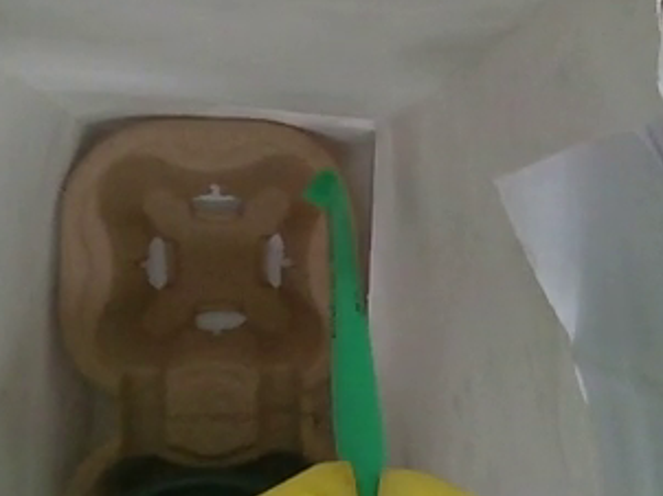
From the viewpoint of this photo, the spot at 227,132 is 31.4 cm away.
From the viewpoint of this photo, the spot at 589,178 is 12.7 cm away.
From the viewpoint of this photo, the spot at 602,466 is 14.1 cm away.
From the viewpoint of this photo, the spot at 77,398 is 33.0 cm away.
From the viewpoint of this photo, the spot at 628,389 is 13.0 cm away.
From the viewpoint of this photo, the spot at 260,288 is 35.5 cm away.
